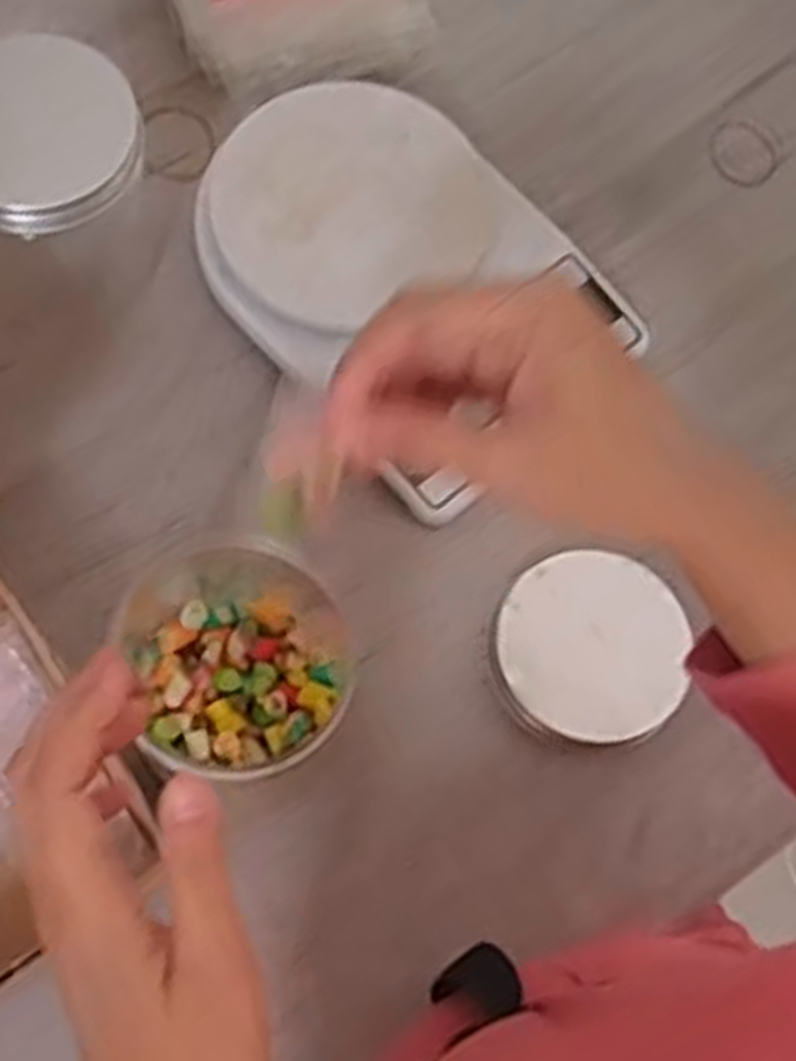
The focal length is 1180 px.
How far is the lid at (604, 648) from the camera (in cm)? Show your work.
Opposite edges: (490, 644), (693, 644)
Physical size ≈ 9.2 cm
Apparent size = 693 - 490 = 203 px
Depth = focal length * physical size / apparent size = 1180 * 9.2 / 203 = 53.5 cm
